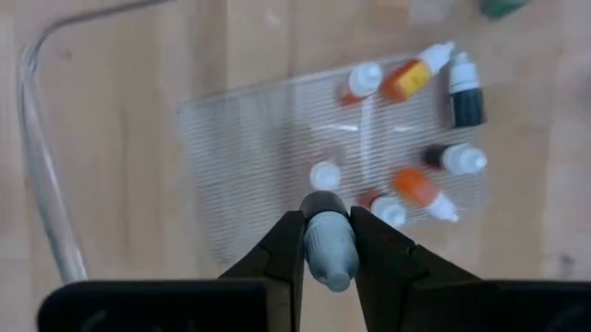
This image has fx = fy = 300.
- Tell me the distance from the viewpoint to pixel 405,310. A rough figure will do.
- 0.06m
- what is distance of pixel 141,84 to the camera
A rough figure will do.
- 0.20m
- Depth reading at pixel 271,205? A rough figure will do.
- 0.21m
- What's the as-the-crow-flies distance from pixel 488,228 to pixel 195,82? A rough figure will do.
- 0.23m
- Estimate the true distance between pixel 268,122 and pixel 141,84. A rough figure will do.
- 0.09m
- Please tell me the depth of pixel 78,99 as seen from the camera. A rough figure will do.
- 0.20m
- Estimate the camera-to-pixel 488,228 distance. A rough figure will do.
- 0.22m
